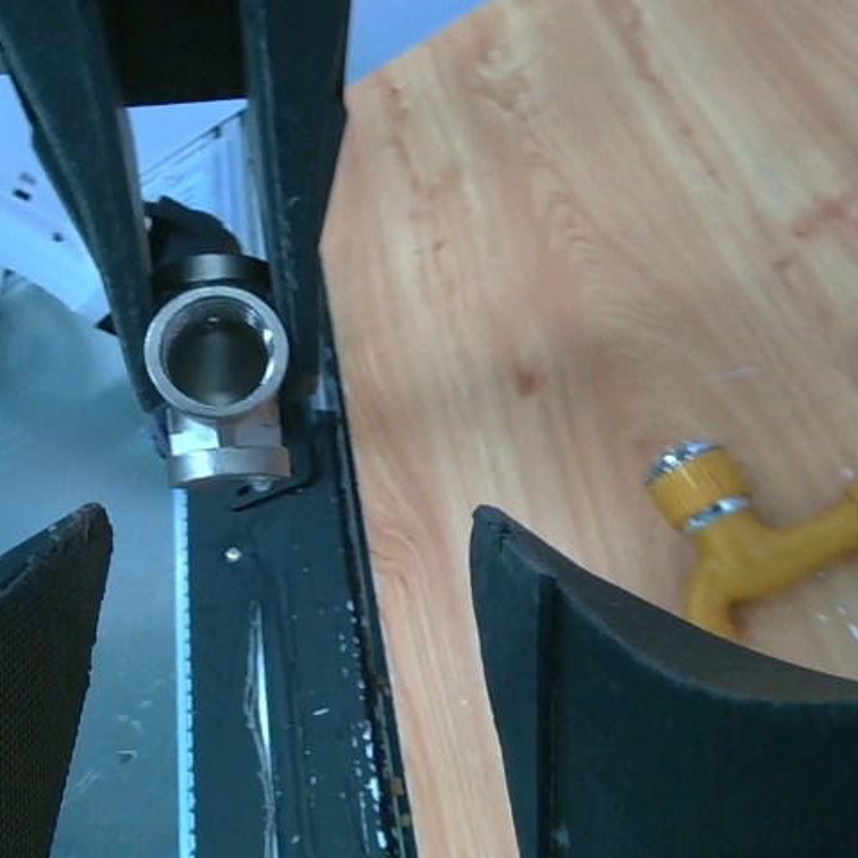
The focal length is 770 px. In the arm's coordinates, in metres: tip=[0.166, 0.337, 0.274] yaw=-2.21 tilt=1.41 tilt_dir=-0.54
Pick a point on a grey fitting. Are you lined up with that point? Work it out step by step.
Grey fitting: at (217, 338)
Spot straight below the gripper: (603, 720)
Gap right in the image ~ -0.003 m
Gap up in the image ~ 0.030 m
Image right, in the arm's axes = (cos(yaw), sin(yaw)) = (cos(-2.21), sin(-2.21)) = (-0.597, -0.803)
Image up, in the arm's axes = (-sin(yaw), cos(yaw)) = (0.803, -0.597)
Move = gap right * image right + gap up * image up = -0.003 * (-0.597, -0.803) + 0.030 * (0.803, -0.597) = (0.026, -0.016) m
New position = tip + move = (0.166, 0.337) + (0.026, -0.016) = (0.192, 0.321) m
Distance to move = sqrt(0.026**2 + (-0.016)**2) = 0.031 m
Lined up (within 0.02 m)? 0.031 >= 0.02, so no
